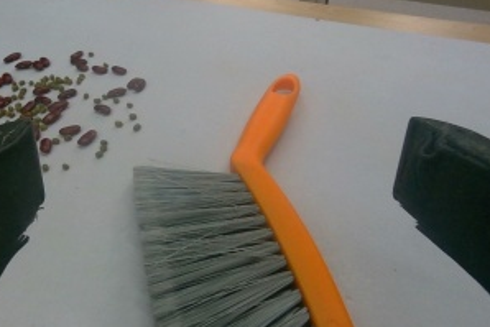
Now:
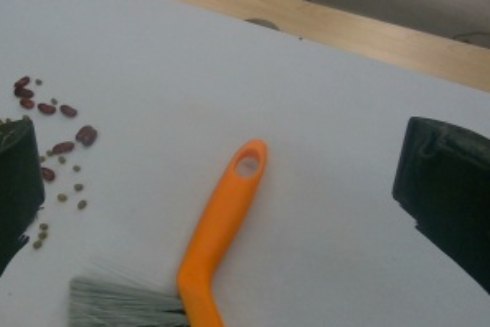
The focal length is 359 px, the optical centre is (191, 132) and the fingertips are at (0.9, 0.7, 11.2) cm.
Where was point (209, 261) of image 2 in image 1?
[261, 149]
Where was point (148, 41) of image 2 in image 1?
[184, 26]
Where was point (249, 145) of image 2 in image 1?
[283, 76]
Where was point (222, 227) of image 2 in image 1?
[269, 126]
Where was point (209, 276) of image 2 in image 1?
[262, 161]
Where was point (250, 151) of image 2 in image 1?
[285, 80]
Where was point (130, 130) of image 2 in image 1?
[175, 79]
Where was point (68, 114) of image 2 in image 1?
[119, 72]
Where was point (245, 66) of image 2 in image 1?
[270, 37]
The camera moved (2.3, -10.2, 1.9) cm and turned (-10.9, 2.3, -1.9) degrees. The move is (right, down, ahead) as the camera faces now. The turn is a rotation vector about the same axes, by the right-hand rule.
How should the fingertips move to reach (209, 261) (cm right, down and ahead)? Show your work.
Match in image 1: (261, 149)
Lens distortion: small
Without the rotation = (261, 149) rotated by (10.9, -2.3, 1.9) degrees = (247, 83)
Parallax in y = 83 − 261 = -178 px
Pixels from centre = 83 − 132 = -49 px
Depth = (focal length × move down − pixels from centre × move ahead) / parallax = (359 × (-10.2) − (-49) × 1.9) / (-178) = (-3661.8 − (-93.1)) / (-178) = -3568.7 / (-178) = 20.0 cm
Right of the camera = (x − centre x) × depth / focal length = (209 − 191) × 20.0 / 359 = 1.0 cm
Down from the camera = (y − centre y) × depth / focal length = (261 − 132) × 20.0 / 359 = 7.2 cm
From the fingertips = (right, down, depth) − fingertips = (1.0, 7.2, 20.0) − (0.9, 0.7, 11.2) = (0.1, 6.5, 8.8) cm
Between the fingers? no
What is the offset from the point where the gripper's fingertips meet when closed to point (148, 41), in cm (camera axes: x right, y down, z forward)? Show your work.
Match in image 1: (184, 26)
Lens distortion: small
Without the rotation = (184, 26) rotated by (10.9, -2.3, 1.9) degrees = (173, -54)
Parallax in y = -54 − 41 = -95 px
Pixels from centre = -54 − 132 = -186 px
Depth = (focal length × move down − pixels from centre × move ahead) / parallax = (359 × (-10.2) − (-186) × 1.9) / (-95) = (-3661.8 − (-353.4)) / (-95) = -3308.4 / (-95) = 34.8 cm
Right of the camera = (x − centre x) × depth / focal length = (148 − 191) × 34.8 / 359 = -4.2 cm
Down from the camera = (y − centre y) × depth / focal length = (41 − 132) × 34.8 / 359 = -8.8 cm
From the fingertips = (right, down, depth) − fingertips = (-4.2, -8.8, 34.8) − (0.9, 0.7, 11.2) = (-5.1, -9.5, 23.6) cm
Between the fingers? no
